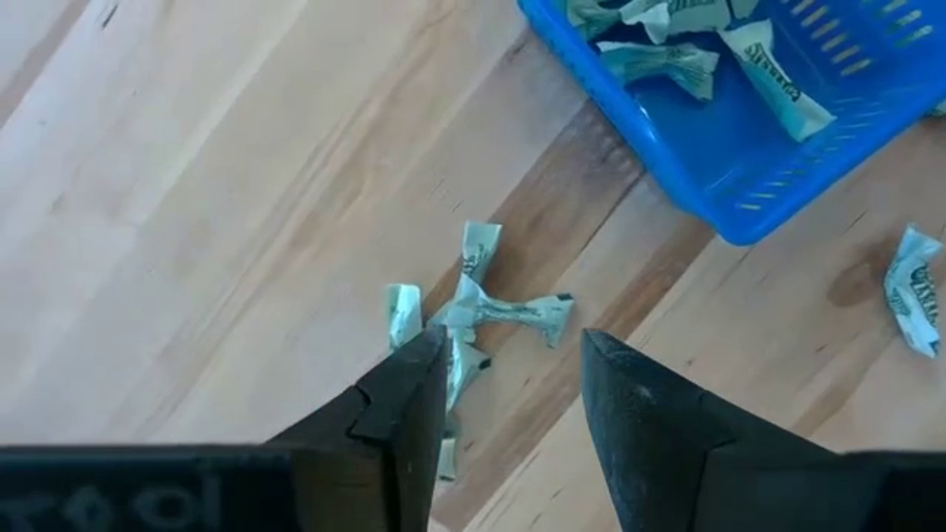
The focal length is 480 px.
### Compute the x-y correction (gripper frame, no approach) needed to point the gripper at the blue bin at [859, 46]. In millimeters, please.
The gripper should go 149 mm right and 76 mm up.

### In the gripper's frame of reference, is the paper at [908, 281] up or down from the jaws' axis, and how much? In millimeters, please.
The up/down offset of the paper at [908, 281] from the tool axis, in the tool frame, is 22 mm down.

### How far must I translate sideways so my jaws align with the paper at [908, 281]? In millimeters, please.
184 mm right, approximately.

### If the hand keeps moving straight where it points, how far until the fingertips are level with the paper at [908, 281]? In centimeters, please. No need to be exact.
About 10 cm along the axis.

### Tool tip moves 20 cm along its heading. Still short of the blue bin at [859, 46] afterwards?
No.

